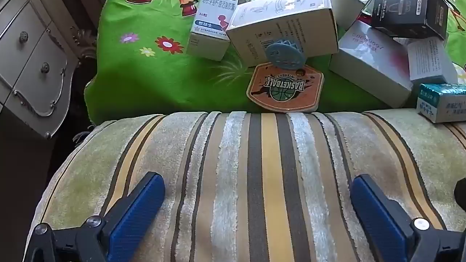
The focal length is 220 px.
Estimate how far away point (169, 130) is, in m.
0.147
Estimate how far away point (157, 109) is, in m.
0.213
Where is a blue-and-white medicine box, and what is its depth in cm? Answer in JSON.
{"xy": [213, 24], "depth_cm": 20.6}
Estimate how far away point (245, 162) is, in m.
0.121
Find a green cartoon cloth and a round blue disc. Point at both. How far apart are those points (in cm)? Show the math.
Green cartoon cloth: at (152, 76), depth ≈ 21.2 cm
Round blue disc: at (284, 52), depth ≈ 18.4 cm
Difference in the image plane ≈ 13.2 cm
Depth difference = 21.2 - 18.4 = 2.8 cm
Total distance = √(difference in the image plane² + depth difference²) = √(13.2² + 2.8²) = 13.5 cm
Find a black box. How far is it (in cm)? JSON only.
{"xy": [412, 14], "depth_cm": 15.4}
